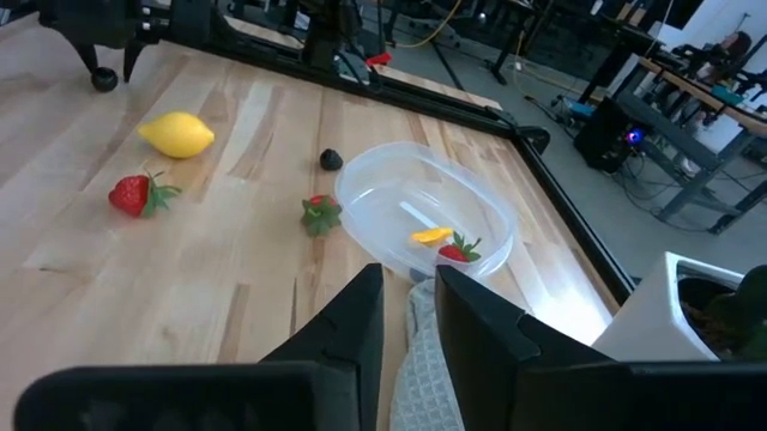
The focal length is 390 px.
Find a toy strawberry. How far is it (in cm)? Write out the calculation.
Pixel: (320, 207)
Opposite edges: (321, 195), (321, 235)
Size in the image = 235 − 195 = 40 px
Real size ≈ 3.5 cm
Distance = focal length × real size ÷ size in the image = 390 × 3.5 ÷ 40 = 34.1 cm
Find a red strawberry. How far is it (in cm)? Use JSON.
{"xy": [137, 196], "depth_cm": 29.3}
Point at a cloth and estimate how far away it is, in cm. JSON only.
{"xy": [424, 402], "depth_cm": 22.1}
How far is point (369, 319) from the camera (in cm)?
7.3
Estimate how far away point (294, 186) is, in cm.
39.9
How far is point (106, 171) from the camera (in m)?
0.327
